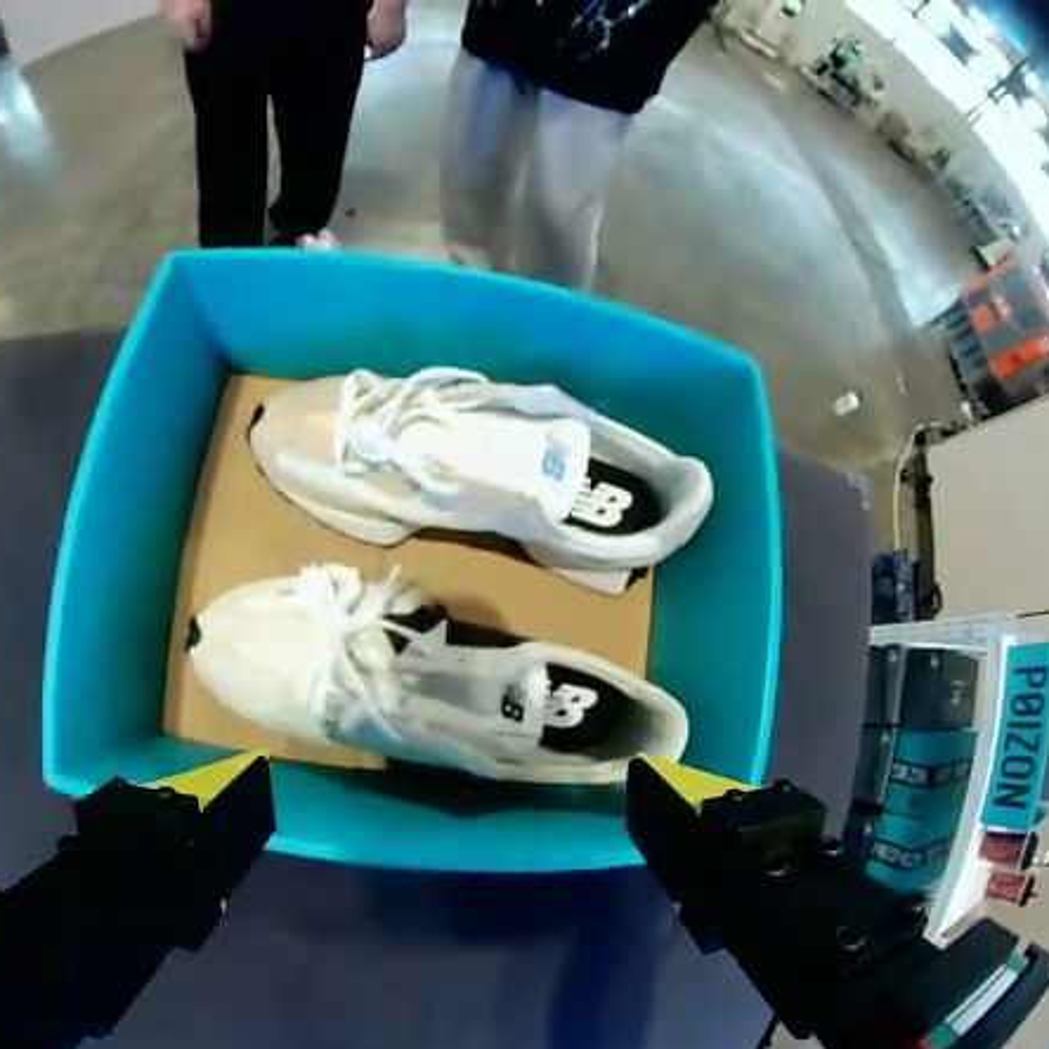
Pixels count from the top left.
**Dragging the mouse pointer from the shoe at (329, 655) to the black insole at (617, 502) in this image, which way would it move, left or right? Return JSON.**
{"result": "right"}

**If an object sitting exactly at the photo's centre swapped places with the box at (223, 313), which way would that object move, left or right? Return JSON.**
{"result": "left"}

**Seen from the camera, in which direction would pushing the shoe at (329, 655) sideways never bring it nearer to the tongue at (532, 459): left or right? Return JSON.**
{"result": "left"}

